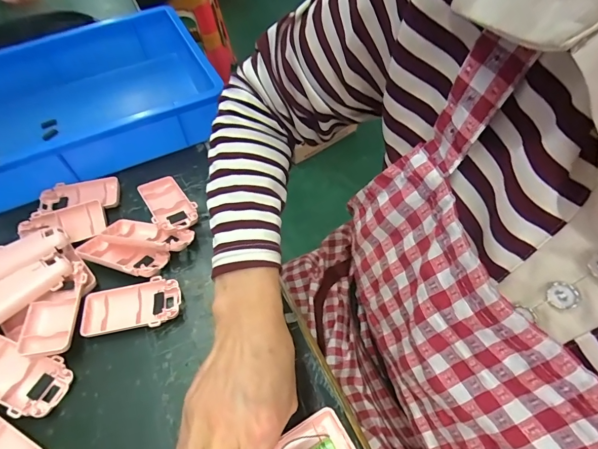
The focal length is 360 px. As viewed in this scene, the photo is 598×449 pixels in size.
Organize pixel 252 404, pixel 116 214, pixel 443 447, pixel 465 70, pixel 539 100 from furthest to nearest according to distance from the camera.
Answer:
pixel 116 214
pixel 443 447
pixel 252 404
pixel 465 70
pixel 539 100

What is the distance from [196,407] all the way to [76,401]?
0.169 m

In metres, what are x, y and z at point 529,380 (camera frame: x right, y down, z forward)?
(0.114, 0.077, 0.185)

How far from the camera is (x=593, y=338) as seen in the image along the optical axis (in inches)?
6.62

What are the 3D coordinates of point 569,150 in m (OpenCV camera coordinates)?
(0.113, -0.031, 0.158)

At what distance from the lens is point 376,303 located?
0.262 m

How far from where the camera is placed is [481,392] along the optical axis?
0.199 meters

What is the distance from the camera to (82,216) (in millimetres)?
420

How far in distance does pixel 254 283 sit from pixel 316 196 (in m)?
1.238

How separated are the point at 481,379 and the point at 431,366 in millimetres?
26

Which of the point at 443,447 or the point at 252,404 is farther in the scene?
the point at 443,447

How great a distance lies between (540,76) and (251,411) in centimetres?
22.3

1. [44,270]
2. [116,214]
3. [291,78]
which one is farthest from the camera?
[116,214]

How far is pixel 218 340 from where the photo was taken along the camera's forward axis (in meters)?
0.251

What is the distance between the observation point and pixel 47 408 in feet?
0.974

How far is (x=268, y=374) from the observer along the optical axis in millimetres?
224

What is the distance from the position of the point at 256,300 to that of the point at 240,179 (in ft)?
0.317

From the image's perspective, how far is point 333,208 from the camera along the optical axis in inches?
61.18

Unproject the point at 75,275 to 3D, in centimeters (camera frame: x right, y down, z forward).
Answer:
(-23.3, 5.3, 36.0)

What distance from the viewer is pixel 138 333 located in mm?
346

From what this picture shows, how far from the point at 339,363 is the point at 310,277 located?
0.106m

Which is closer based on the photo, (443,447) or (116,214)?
(443,447)

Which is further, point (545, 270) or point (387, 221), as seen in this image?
point (387, 221)
